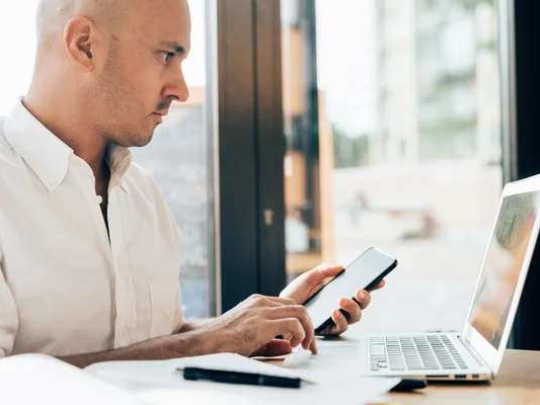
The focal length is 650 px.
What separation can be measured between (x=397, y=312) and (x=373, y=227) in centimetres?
30

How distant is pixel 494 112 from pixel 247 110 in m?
0.94

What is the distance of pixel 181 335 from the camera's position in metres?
1.02

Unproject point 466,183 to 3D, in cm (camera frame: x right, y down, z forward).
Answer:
(67, -6, 223)

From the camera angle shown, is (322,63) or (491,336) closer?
(491,336)

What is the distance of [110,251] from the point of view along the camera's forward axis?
1.23m

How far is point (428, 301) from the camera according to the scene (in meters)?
2.22

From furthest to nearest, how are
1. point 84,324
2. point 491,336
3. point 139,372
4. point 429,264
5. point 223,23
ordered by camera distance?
point 429,264, point 223,23, point 84,324, point 491,336, point 139,372

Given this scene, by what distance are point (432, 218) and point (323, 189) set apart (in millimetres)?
421

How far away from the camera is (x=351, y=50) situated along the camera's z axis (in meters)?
2.06

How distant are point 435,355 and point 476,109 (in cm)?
148

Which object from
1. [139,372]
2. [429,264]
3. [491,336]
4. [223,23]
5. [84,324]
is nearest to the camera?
[139,372]

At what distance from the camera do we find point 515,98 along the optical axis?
7.40 feet

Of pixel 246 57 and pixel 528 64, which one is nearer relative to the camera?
pixel 246 57

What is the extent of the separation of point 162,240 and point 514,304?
2.64 ft

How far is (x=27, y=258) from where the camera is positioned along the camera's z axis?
1.11 metres

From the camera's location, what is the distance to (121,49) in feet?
4.25

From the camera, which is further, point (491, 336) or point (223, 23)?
point (223, 23)

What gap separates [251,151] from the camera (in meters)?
1.90

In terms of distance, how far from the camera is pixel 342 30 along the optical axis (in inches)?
80.8

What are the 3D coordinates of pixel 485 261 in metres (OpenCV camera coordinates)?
(0.38, 0.11, 1.17)

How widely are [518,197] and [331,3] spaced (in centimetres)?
119

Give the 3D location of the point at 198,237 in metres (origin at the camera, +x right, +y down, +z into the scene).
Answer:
(-0.21, 0.10, 1.90)
